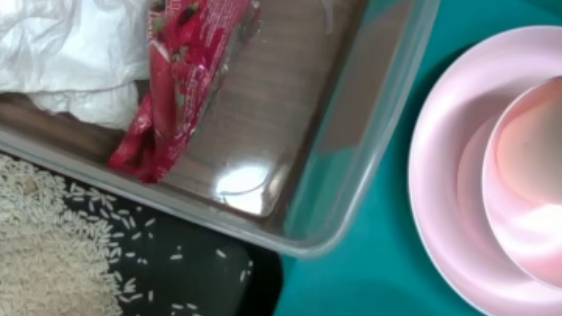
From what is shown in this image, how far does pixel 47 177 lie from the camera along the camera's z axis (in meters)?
0.279

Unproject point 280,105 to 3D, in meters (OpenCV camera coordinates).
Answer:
(-0.001, -0.032, 0.316)

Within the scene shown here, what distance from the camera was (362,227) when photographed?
0.317 m

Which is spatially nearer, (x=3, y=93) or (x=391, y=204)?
(x=3, y=93)

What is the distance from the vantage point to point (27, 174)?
27.7 cm

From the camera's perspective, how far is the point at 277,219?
30.4 centimetres

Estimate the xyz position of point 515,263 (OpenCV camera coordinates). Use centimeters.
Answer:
(13.7, 6.2, 30.4)

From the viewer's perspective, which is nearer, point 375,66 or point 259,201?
point 375,66

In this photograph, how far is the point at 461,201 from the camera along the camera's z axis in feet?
1.059

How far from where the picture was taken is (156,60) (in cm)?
24.3

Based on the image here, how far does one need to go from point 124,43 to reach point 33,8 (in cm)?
4.9

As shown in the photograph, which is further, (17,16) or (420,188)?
(420,188)

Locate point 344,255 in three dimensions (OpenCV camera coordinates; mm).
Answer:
(38, 60, 312)

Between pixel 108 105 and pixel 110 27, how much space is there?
0.041 meters

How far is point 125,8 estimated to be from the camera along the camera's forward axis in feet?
0.886

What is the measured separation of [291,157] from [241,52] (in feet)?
0.231

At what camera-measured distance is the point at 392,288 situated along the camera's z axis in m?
0.317

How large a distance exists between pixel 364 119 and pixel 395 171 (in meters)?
0.101

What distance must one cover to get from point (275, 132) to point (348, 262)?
0.299ft

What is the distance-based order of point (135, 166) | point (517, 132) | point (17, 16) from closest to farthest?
point (135, 166), point (17, 16), point (517, 132)

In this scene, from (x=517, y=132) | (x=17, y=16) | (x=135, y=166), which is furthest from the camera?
(x=517, y=132)

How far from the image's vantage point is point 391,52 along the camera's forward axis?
0.795ft

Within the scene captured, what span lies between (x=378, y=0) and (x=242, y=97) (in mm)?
96
